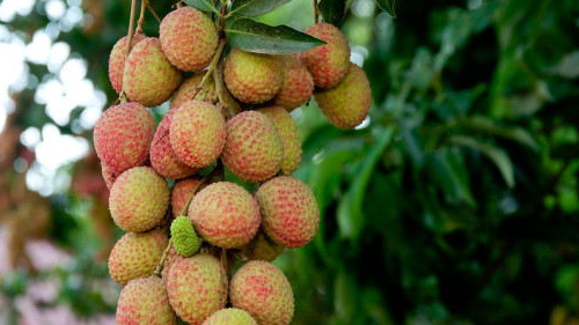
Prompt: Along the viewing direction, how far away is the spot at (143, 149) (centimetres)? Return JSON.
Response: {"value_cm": 54.0}

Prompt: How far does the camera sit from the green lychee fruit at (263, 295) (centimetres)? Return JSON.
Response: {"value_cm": 49.9}

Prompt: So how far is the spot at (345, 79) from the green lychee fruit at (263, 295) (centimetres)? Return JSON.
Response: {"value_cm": 14.4}

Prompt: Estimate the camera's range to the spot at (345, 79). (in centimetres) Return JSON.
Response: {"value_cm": 58.3}

